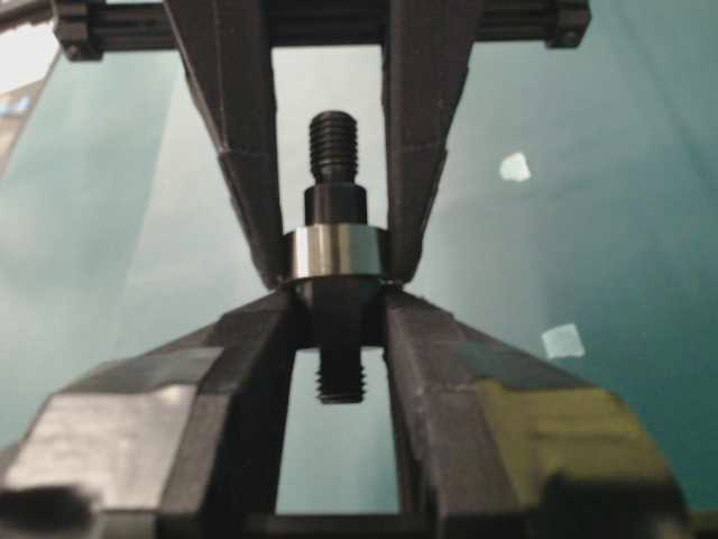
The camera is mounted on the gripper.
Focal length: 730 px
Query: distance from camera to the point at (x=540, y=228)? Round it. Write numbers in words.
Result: twenty-eight centimetres
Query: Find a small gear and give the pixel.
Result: not in the image
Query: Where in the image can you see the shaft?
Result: (x=334, y=338)
